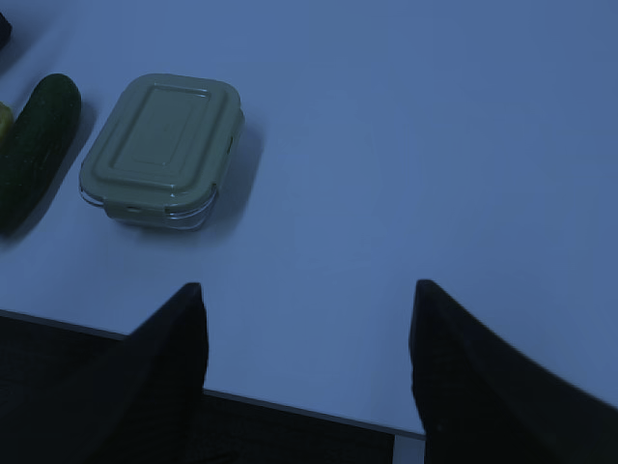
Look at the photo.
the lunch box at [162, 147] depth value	37.1 cm
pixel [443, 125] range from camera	46.1 cm
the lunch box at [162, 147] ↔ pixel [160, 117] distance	3.3 cm
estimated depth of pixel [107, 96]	48.0 cm
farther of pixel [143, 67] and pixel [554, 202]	pixel [143, 67]
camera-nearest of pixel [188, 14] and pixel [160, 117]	pixel [160, 117]
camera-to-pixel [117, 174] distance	35.3 cm
